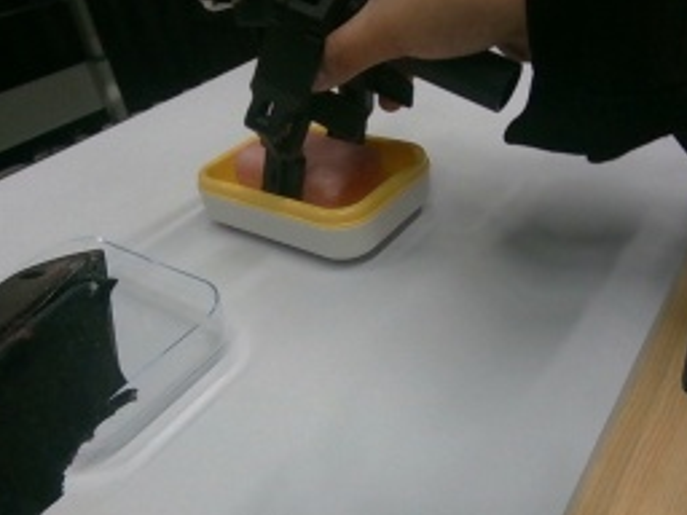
| range to the dish at pixel column 315, row 215 | 31.0 centimetres |
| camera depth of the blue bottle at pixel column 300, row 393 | Not found |
